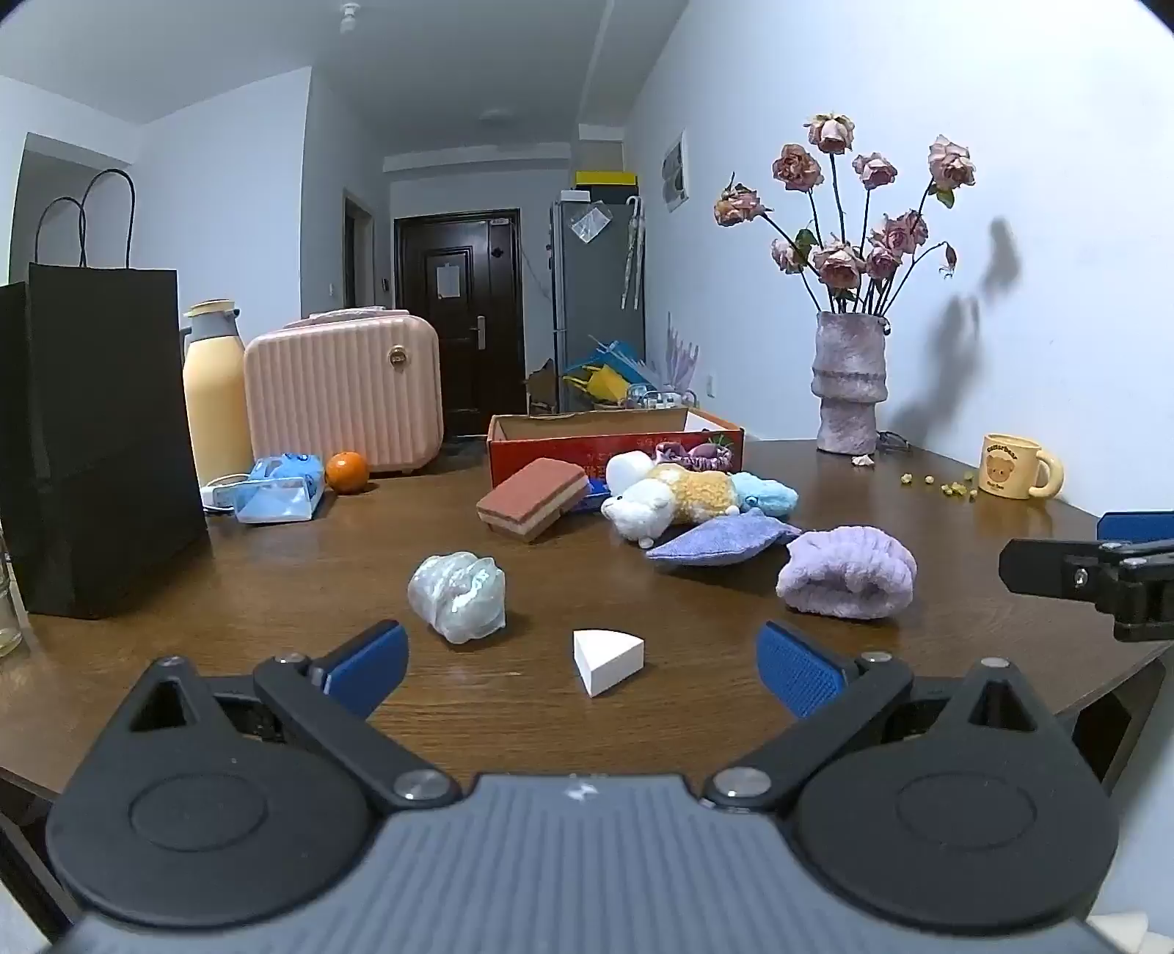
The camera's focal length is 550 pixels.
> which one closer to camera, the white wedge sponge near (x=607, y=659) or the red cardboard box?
white wedge sponge
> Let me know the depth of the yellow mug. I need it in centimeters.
58.4
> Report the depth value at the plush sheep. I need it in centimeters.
52.4
